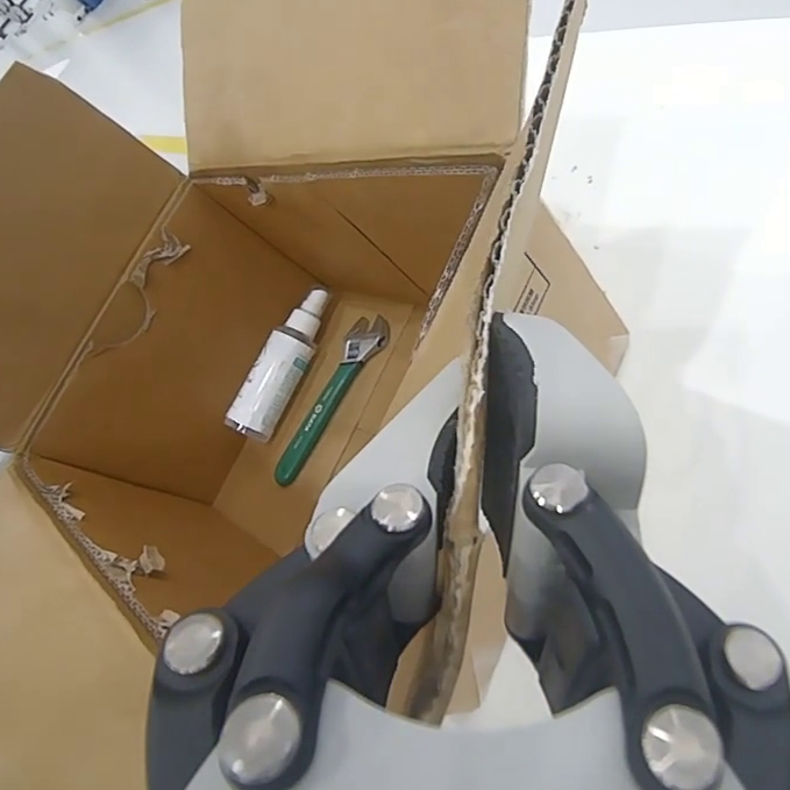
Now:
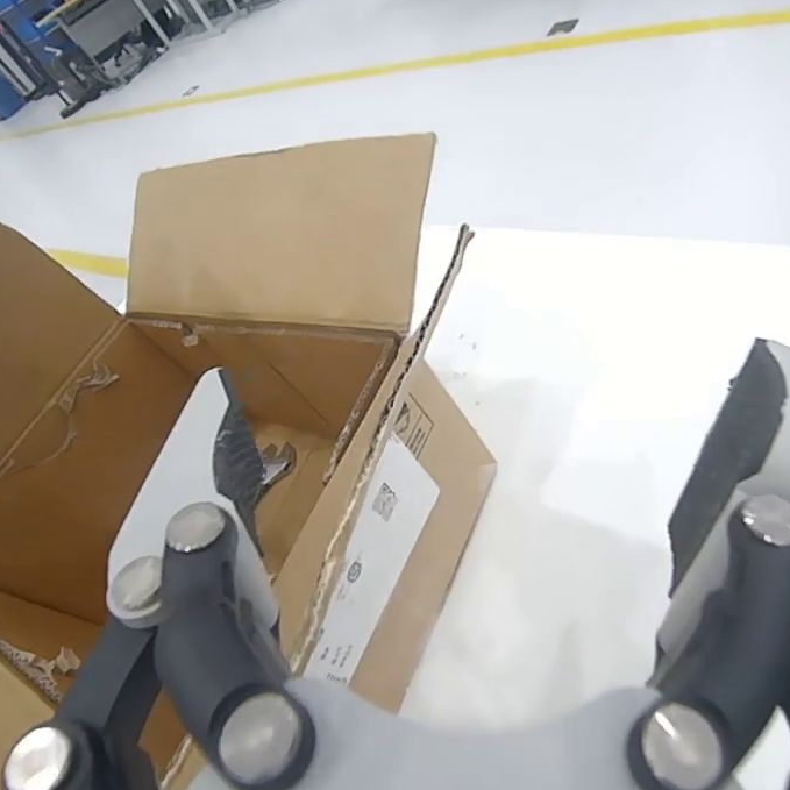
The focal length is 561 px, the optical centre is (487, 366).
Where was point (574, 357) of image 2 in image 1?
[725, 194]
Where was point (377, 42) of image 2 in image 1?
out of view
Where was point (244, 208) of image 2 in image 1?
[298, 15]
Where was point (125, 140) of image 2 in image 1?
hidden
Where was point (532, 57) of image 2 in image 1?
out of view
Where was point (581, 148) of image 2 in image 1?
out of view
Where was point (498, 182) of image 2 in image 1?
[603, 10]
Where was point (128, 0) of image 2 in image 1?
out of view
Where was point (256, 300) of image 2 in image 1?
[323, 133]
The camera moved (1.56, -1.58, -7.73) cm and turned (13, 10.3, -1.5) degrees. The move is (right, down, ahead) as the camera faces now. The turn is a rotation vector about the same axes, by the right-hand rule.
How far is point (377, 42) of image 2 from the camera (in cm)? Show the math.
In image 1: out of view, so can't triangulate
Estimated depth ≈ 289.1 cm
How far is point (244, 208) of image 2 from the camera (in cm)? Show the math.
In image 1: (298, 15)
Lens distortion: too large to triangulate
Estimated depth ≈ 39.0 cm
